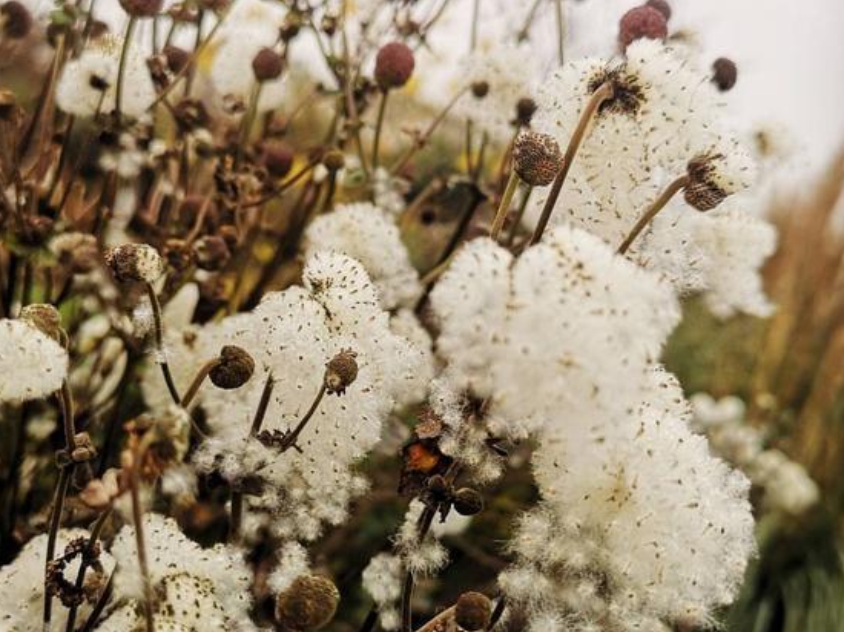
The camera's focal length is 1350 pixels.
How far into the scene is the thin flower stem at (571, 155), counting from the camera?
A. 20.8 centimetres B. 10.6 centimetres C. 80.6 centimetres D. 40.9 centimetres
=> A. 20.8 centimetres
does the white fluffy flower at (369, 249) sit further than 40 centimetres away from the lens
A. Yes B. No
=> B. No
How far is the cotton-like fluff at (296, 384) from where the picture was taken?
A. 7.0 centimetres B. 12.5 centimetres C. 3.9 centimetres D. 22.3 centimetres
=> D. 22.3 centimetres
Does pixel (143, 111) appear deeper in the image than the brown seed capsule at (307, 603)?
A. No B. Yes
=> B. Yes
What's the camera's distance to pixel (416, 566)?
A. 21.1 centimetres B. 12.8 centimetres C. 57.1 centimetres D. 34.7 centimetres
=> A. 21.1 centimetres
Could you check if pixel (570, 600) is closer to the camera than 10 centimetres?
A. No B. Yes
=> A. No
